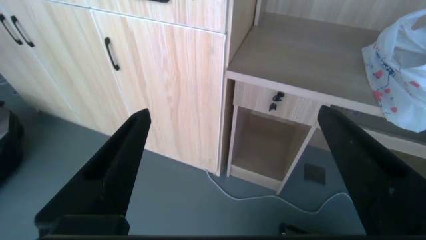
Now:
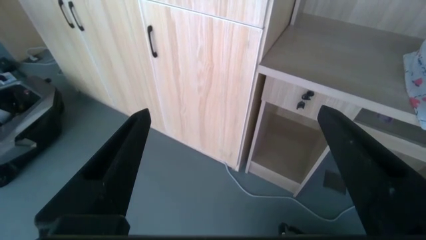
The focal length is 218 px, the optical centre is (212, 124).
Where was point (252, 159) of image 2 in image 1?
[232, 163]
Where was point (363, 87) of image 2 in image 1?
[330, 84]
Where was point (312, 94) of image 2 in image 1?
[282, 95]
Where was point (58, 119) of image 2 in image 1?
[17, 145]
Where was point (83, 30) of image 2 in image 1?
[33, 46]
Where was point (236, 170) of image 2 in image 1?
[217, 175]
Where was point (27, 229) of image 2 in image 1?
out of view
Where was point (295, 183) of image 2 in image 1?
[277, 181]
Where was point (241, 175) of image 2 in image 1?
[223, 180]
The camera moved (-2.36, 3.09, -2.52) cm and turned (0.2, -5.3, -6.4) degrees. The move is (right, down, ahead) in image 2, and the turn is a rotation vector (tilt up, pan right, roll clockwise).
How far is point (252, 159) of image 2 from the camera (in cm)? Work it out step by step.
Same point in image 1: (232, 163)
Lens distortion: small
Corrected for the turn = (232, 163) rotated by (-0.2, 5.3, 6.4) degrees = (248, 167)
Disparity in y = 167 - 159 = 8 px, too small to triangulate
Depth by eye ≈ 100.8 cm
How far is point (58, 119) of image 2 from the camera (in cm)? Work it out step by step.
Same point in image 1: (17, 145)
Lens distortion: small
Corrected for the turn = (17, 145) rotated by (-0.2, 5.3, 6.4) degrees = (50, 125)
Disparity in x = 50 - 58 = -8 px, too small to triangulate
Depth by eye ≈ 113.6 cm
